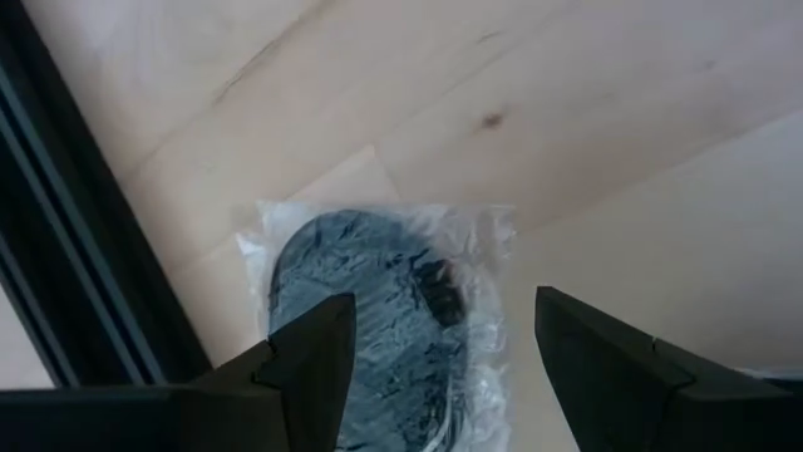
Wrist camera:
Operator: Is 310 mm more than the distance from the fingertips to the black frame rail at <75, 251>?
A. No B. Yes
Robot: B
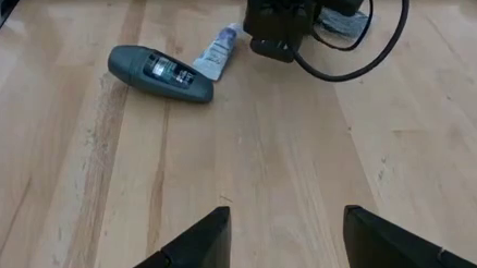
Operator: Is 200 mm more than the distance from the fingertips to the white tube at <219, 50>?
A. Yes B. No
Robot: B
